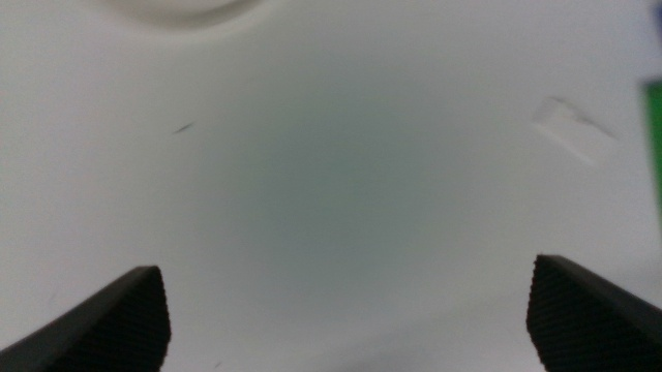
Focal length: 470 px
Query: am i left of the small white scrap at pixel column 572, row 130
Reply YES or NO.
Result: YES
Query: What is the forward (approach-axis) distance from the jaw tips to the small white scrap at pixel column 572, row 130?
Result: 21.1cm
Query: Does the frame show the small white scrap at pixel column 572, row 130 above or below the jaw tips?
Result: above
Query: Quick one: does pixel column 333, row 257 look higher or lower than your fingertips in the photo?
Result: higher
